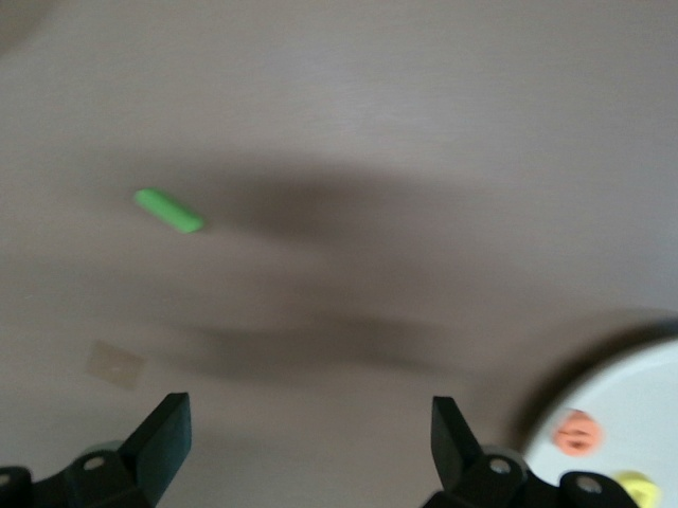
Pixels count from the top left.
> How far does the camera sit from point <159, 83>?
19.8cm
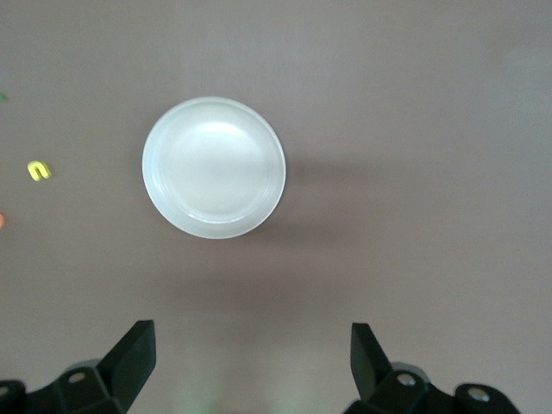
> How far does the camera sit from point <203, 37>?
43.7cm
